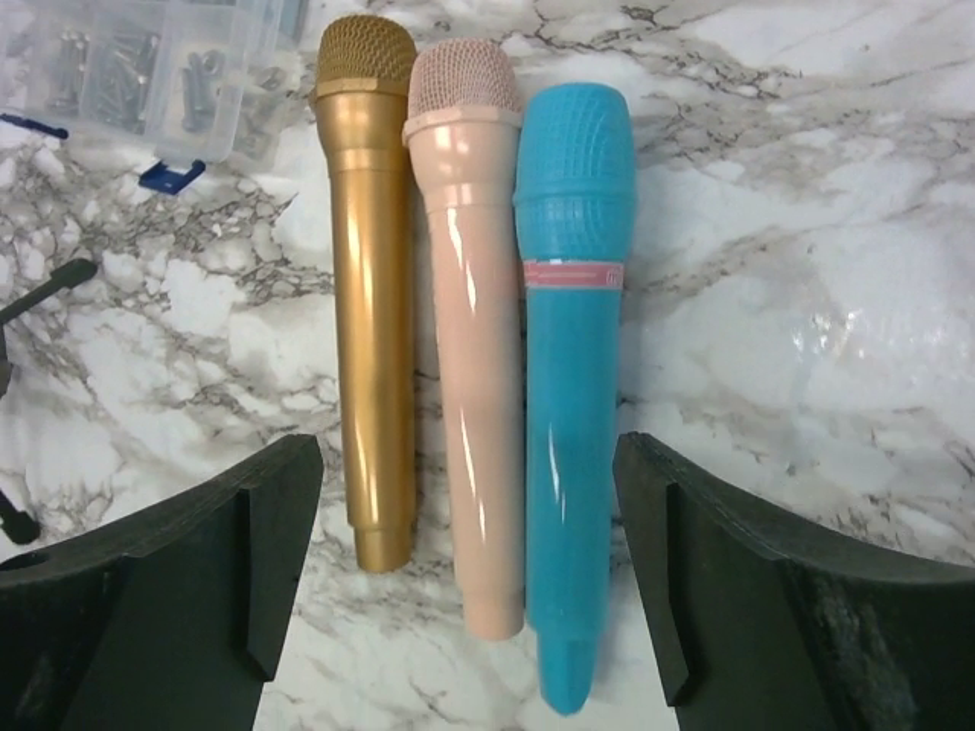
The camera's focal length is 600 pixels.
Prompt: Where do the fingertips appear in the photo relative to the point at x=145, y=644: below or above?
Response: above

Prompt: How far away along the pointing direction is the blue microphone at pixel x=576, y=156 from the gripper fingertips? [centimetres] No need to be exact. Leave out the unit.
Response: 10

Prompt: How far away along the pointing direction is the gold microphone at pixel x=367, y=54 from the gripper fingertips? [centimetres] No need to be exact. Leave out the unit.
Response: 17

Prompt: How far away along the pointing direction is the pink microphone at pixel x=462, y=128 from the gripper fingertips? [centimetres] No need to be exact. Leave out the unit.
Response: 12

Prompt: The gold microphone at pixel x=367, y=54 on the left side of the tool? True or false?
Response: true

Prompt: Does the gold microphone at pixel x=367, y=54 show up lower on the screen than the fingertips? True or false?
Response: false

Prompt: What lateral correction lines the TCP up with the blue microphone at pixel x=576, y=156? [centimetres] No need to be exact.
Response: 4 to the right

